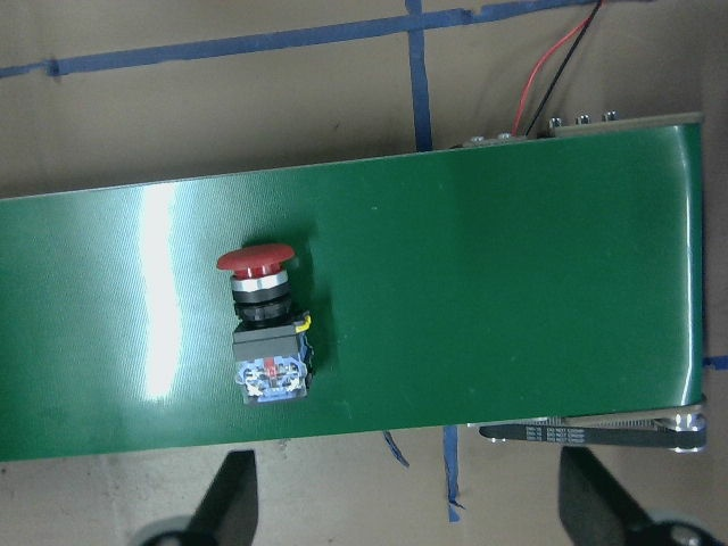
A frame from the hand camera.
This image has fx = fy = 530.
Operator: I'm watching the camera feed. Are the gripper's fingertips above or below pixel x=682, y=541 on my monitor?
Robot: The gripper's fingertips appear above pixel x=682, y=541 in the picture.
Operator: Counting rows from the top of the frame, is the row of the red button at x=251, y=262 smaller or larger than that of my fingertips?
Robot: The row number is smaller for the red button at x=251, y=262.
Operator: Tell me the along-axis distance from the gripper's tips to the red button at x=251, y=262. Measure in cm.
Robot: 10 cm forward.
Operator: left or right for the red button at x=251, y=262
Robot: I'm going with left.
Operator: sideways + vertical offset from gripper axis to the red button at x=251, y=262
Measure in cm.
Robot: Shift 7 cm left and 5 cm up.
